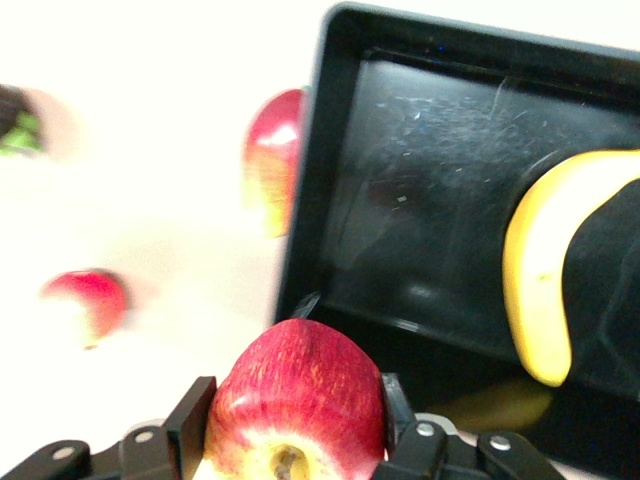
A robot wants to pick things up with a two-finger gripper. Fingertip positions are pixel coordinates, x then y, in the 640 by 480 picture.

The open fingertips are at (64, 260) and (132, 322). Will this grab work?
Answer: No

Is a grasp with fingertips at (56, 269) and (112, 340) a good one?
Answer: Yes

